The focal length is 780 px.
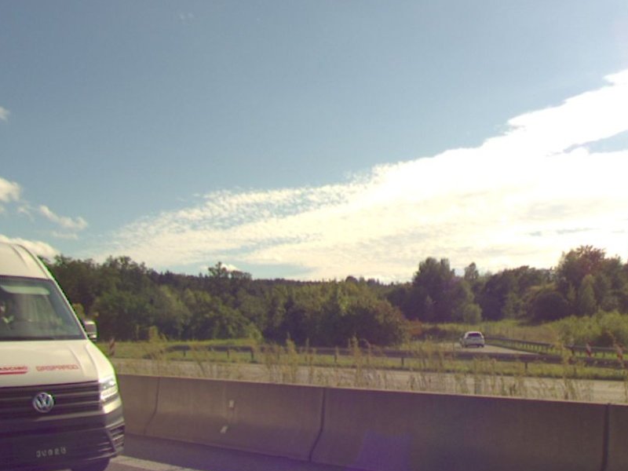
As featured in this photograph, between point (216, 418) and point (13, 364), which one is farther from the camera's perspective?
point (216, 418)

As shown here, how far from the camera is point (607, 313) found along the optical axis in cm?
6263

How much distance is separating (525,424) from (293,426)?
317 centimetres

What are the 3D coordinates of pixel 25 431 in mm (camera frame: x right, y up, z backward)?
(-2892, -1940, -8161)

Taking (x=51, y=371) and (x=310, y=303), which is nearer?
(x=51, y=371)

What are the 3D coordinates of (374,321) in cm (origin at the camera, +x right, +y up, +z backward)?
(410, -561, -5222)

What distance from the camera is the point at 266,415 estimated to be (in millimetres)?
9506

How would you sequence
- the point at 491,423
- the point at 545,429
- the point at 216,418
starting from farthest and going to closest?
the point at 216,418
the point at 491,423
the point at 545,429

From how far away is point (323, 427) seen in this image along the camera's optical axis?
8.74m

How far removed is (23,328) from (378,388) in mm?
4236

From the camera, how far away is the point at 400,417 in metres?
7.94

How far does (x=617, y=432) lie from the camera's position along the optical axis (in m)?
6.17

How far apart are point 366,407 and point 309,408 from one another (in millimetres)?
900

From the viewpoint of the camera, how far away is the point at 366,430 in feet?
27.0

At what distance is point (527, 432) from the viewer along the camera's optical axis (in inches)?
265

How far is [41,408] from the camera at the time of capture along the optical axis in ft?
27.0

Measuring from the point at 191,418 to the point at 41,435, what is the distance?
2685 millimetres

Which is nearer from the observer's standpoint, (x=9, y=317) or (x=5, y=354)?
(x=5, y=354)

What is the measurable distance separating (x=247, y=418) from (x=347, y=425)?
5.82 feet

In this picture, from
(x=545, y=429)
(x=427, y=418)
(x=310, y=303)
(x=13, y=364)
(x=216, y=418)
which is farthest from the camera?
(x=310, y=303)

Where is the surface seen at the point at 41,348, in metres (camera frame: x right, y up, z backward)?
(-3.05, -1.26, -9.18)

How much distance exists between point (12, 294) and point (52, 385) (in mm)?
1572

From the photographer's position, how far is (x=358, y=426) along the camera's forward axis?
8.37 m
